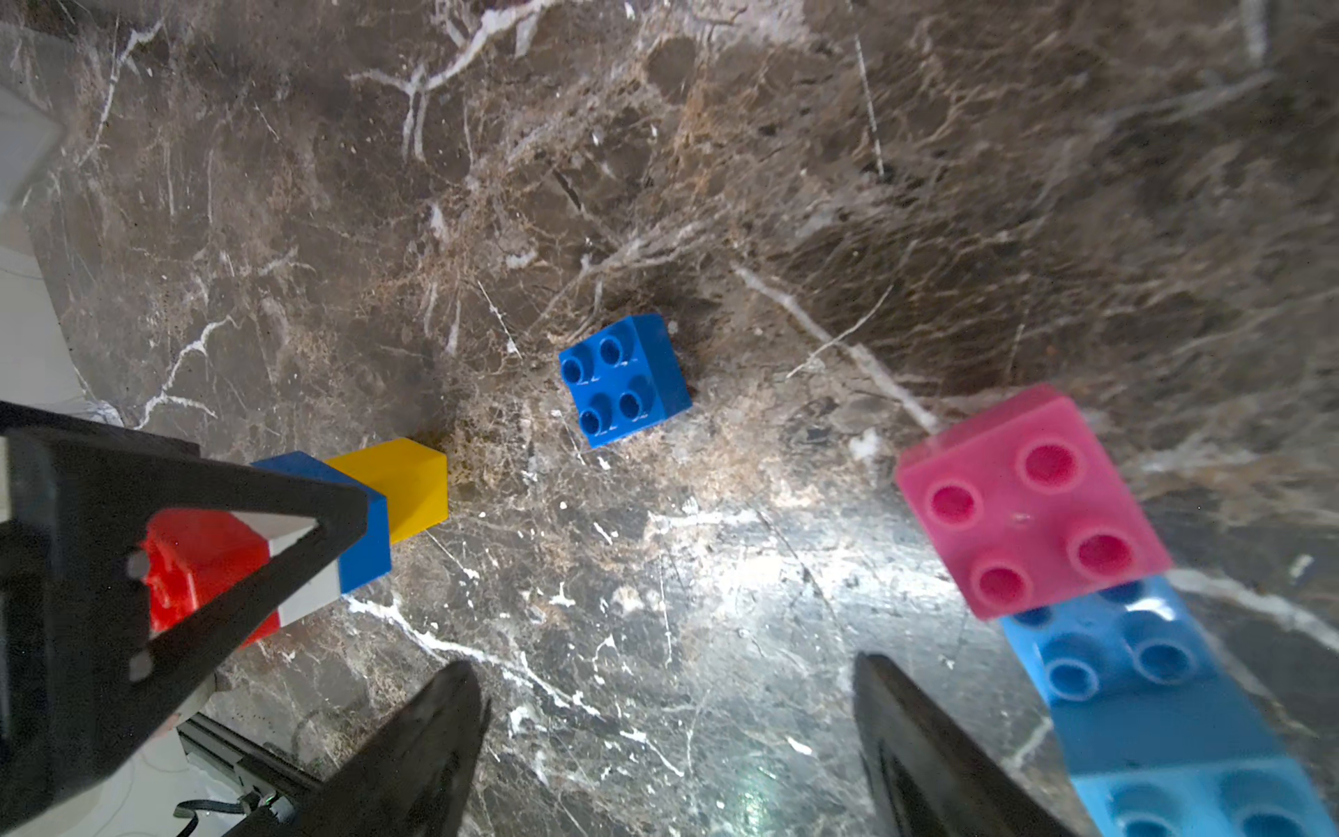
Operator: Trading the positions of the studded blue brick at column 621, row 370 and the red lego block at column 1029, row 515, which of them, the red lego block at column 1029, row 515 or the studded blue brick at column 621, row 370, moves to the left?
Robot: The red lego block.
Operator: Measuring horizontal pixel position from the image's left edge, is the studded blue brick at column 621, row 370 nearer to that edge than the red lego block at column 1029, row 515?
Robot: Yes.
